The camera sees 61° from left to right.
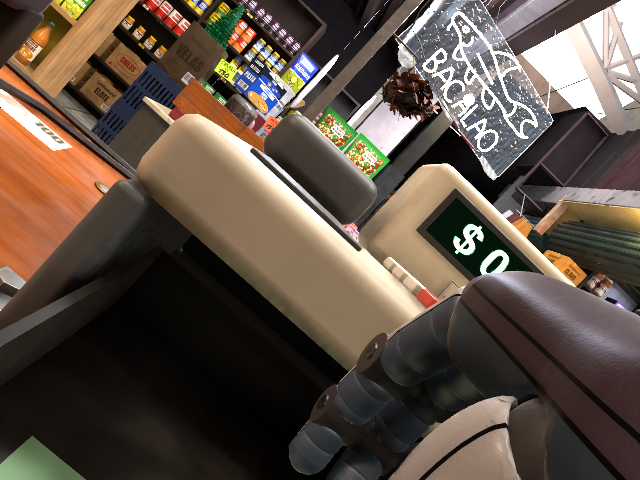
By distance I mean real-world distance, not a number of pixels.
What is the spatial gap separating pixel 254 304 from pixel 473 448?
51.2cm

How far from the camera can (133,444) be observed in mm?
229

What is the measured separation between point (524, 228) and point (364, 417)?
664.0cm

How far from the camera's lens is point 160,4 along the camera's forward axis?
18.253 feet

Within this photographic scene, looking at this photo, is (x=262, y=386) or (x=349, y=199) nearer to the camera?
(x=262, y=386)

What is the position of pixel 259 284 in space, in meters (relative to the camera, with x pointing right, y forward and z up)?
(-0.025, 0.223, -0.018)

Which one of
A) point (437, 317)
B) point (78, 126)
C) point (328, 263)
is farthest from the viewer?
point (78, 126)

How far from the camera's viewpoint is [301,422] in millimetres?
341

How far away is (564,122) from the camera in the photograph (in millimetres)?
7138

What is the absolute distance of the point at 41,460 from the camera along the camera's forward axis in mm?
184

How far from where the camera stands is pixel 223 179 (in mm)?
215

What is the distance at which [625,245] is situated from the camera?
485.0 cm

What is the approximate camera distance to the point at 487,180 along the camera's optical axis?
372.02 inches

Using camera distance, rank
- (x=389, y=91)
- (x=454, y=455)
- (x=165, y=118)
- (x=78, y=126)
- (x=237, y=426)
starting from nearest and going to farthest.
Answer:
(x=454, y=455) → (x=237, y=426) → (x=78, y=126) → (x=389, y=91) → (x=165, y=118)

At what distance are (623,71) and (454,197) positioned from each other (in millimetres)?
16952

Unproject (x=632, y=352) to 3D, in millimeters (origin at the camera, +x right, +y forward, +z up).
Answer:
(38, 65, -14)

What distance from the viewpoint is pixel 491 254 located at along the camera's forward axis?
48.8 centimetres

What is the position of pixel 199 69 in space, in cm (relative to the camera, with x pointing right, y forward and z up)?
(-100.3, 448.4, 141.9)

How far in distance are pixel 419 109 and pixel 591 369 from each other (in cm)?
272.9

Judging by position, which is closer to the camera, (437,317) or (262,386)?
(437,317)

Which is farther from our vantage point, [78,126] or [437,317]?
[78,126]

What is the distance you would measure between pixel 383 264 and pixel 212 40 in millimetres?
4438
